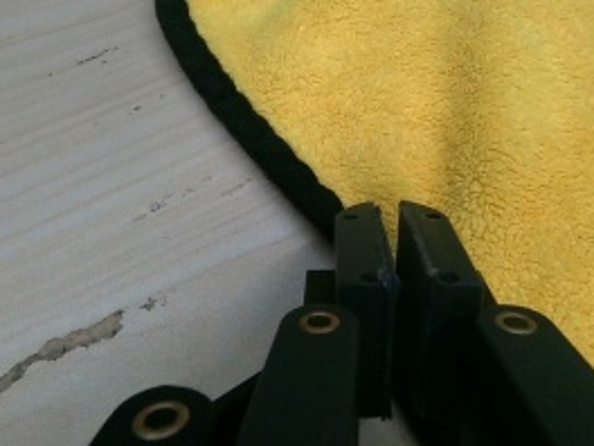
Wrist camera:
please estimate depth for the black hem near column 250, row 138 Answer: about 13.4 centimeters
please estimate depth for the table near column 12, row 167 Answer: about 13.4 centimeters
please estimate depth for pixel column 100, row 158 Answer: about 13.4 centimeters
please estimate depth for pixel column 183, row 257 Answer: about 11.9 centimeters
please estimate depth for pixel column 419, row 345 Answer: about 7.7 centimeters
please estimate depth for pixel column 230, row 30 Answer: about 15.7 centimeters
